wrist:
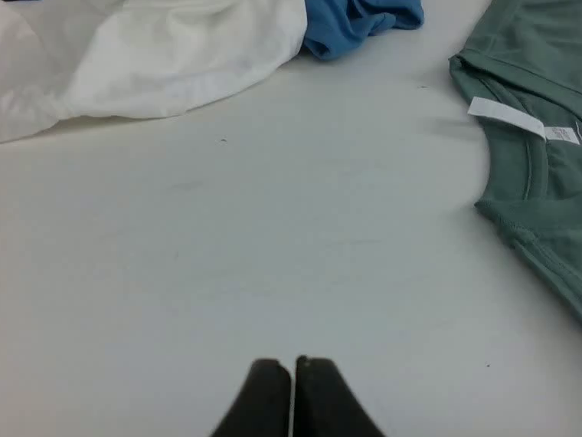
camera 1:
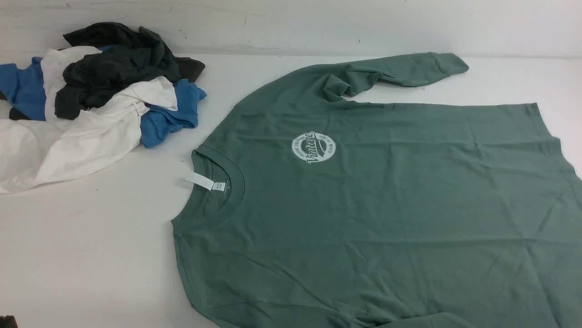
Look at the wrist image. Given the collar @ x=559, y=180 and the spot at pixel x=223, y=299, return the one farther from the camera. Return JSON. {"value": "collar @ x=559, y=180"}
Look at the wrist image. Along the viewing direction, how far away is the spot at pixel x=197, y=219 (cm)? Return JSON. {"value_cm": 36.1}
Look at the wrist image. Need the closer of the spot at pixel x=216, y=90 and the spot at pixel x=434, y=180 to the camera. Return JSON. {"value": "spot at pixel x=434, y=180"}
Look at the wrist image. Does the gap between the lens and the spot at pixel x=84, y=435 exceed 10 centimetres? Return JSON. {"value": true}
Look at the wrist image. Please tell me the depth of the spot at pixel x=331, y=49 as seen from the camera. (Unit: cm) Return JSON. {"value_cm": 47.6}
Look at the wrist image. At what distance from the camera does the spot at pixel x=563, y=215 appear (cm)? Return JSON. {"value_cm": 36.2}
